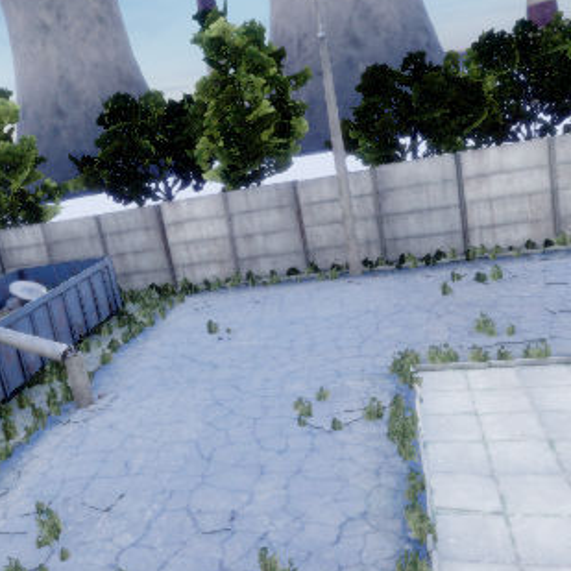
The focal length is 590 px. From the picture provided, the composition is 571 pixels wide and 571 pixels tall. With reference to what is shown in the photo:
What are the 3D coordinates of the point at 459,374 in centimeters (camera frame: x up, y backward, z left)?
(-192, -1392, -369)

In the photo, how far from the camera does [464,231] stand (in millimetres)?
22910

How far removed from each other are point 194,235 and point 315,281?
549 centimetres

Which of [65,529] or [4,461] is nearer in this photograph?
[65,529]

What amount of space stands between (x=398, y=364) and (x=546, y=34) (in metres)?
17.5

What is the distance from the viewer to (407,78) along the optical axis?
2558cm

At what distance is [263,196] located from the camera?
23.6 m

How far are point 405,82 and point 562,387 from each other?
1655 centimetres

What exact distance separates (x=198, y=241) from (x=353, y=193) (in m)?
6.58

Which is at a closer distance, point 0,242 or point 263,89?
point 263,89

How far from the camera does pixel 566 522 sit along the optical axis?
9130mm

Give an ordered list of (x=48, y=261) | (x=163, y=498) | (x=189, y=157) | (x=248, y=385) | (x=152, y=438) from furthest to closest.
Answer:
(x=189, y=157), (x=48, y=261), (x=248, y=385), (x=152, y=438), (x=163, y=498)

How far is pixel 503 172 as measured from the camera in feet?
72.8

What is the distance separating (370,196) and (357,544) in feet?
51.4

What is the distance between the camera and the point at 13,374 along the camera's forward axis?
628 inches

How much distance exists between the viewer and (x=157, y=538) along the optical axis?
9.57 meters

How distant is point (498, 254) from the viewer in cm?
2215

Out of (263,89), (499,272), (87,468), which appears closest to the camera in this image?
(87,468)

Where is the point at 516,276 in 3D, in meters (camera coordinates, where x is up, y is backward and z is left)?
(0.33, -19.74, -6.92)

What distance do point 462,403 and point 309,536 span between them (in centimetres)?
481

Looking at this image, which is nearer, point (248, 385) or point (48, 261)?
point (248, 385)

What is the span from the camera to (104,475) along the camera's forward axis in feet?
37.9

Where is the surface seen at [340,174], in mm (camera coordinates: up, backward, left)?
(3987, -21595, -1829)
